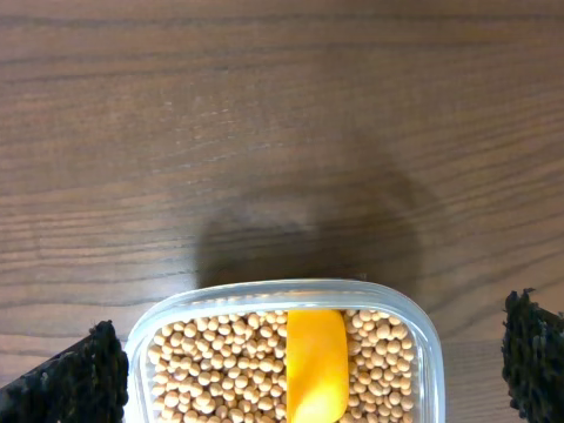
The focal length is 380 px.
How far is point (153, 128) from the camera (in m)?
0.24
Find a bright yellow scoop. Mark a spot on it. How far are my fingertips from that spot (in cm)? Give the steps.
Where the fingertips would meet: pixel (298, 349), depth: about 9.5 cm
Bright yellow scoop: pixel (317, 338), depth: about 18.9 cm
Forward = object depth - fingertip depth = 18.9 - 9.5 = 9.4 cm
Right of the fingertips: about 0.9 cm
Down from the fingertips: about 2.9 cm
Distance = sqrt(forward^2 + right^2 + down^2) = sqrt(9.4^2 + 0.9^2 + 2.9^2) = 9.9 cm
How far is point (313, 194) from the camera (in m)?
0.25
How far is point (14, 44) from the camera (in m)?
0.23
